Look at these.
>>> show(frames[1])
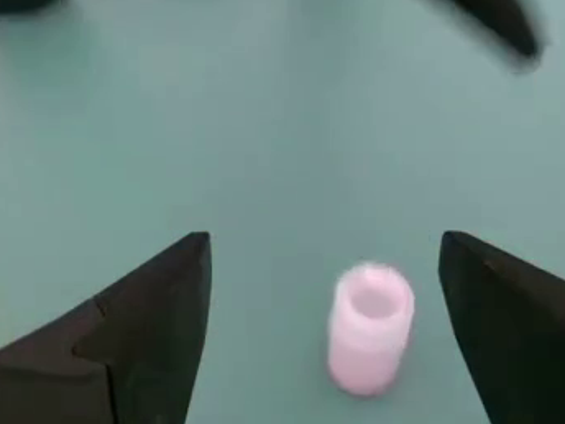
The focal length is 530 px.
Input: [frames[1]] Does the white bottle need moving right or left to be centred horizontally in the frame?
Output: left
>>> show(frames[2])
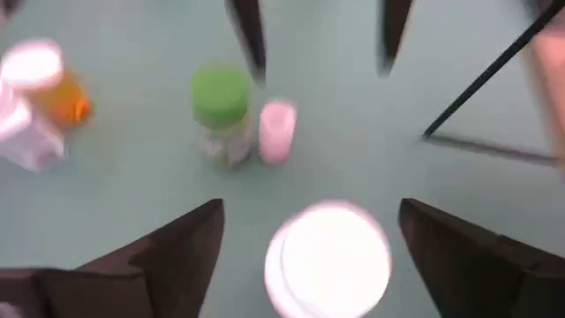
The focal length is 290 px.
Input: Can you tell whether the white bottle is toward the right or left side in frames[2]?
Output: left
